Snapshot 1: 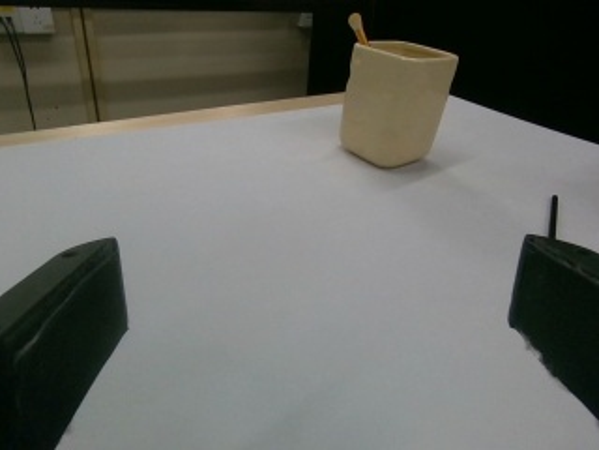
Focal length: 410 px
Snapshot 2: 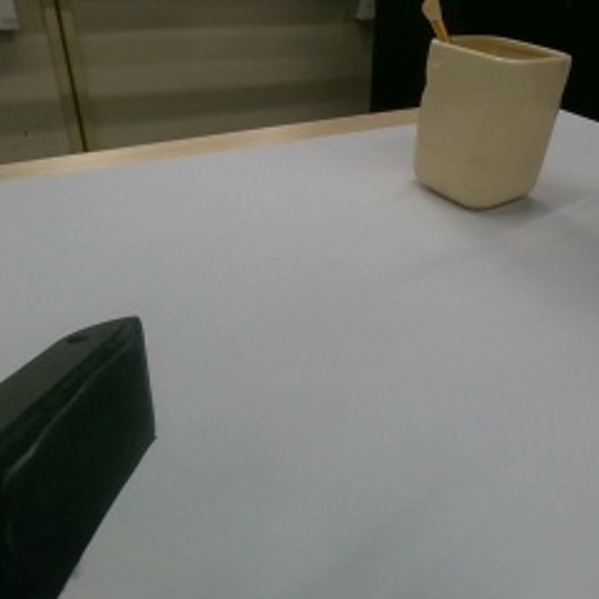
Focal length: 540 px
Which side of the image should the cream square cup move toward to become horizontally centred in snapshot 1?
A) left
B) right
A
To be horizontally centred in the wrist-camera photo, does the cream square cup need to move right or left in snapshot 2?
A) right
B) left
B
